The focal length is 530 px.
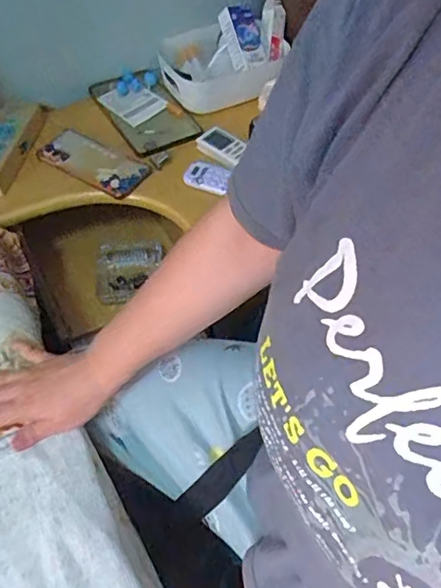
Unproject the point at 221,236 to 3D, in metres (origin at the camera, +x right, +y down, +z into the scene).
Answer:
(0.001, -0.049, 0.445)

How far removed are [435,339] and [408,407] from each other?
0.033m

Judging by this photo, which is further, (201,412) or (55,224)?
(55,224)

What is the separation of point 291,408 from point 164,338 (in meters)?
0.229

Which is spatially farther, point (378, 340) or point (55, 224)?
point (55, 224)

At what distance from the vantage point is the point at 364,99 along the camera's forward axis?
0.790 feet

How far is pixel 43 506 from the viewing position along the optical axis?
494 mm

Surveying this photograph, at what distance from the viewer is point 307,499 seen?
0.916ft

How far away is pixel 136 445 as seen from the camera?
22.21 inches

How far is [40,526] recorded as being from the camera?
19.04 inches

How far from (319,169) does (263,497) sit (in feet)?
0.960

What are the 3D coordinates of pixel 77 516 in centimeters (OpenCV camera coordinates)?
(-13.0, 20.1, 48.9)

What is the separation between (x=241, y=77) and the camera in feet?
2.860

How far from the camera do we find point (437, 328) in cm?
22.4

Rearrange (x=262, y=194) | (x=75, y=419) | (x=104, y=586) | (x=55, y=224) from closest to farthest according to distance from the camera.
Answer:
(x=262, y=194) < (x=104, y=586) < (x=75, y=419) < (x=55, y=224)

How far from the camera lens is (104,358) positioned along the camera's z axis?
49.9cm

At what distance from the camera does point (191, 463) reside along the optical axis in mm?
532

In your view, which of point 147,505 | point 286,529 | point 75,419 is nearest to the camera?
point 286,529

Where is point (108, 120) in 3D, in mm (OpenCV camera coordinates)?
(-178, -278, 847)

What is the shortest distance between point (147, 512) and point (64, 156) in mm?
533

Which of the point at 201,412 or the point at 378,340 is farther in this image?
the point at 201,412

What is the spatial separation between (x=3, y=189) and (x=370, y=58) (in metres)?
0.648

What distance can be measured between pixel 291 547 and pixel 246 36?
0.766m
